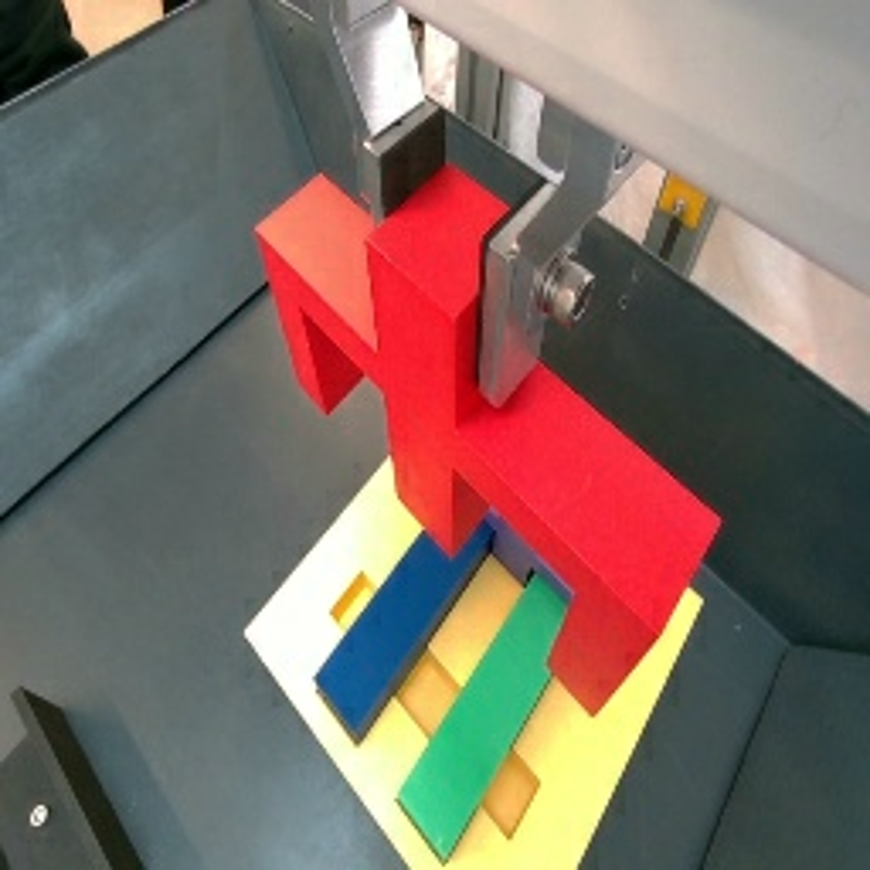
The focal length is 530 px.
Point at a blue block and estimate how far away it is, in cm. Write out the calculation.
Position in the image: (406, 613)
Opposite edges: (371, 599), (430, 638)
Size in pixels = √((430 - 371)² + (638 - 599)²) = 71 px
True size ≈ 4.3 cm
Depth = focal length · true size / size in pixels = 530 · 4.3 / 71 = 32.1 cm
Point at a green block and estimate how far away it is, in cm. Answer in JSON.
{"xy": [494, 698], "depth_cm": 32.1}
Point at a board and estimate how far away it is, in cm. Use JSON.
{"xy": [314, 606], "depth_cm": 37.3}
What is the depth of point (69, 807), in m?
0.324
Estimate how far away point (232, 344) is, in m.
0.540
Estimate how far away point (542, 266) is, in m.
0.113
